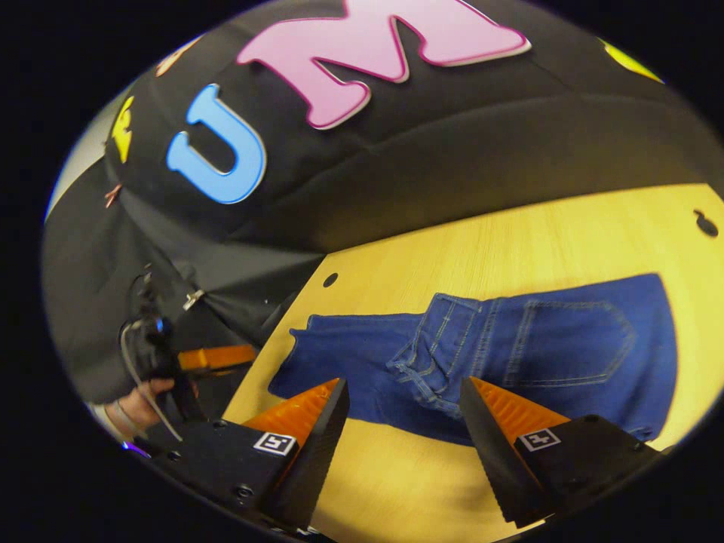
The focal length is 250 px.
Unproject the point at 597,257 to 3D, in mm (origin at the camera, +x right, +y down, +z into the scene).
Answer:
(306, -24, 203)

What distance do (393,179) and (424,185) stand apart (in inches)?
2.08

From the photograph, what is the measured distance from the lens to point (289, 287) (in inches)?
32.89

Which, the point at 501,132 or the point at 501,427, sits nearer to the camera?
the point at 501,427

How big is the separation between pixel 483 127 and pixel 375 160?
0.176m

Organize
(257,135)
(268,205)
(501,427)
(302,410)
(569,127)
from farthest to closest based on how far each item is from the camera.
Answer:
(268,205)
(257,135)
(569,127)
(302,410)
(501,427)

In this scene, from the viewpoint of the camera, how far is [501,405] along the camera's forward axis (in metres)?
0.091

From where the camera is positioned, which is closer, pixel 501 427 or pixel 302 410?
pixel 501 427

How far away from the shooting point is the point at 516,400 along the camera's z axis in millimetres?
91

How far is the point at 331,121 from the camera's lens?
29.6 cm

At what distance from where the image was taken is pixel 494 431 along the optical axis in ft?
0.235

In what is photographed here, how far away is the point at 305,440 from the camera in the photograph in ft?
0.258

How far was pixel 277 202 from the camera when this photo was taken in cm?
50.0

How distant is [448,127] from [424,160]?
0.236 ft

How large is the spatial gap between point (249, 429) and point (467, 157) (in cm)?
39.4

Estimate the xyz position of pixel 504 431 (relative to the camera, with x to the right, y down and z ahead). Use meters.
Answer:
(0.059, 0.080, 0.068)

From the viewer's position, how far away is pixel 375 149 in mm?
327
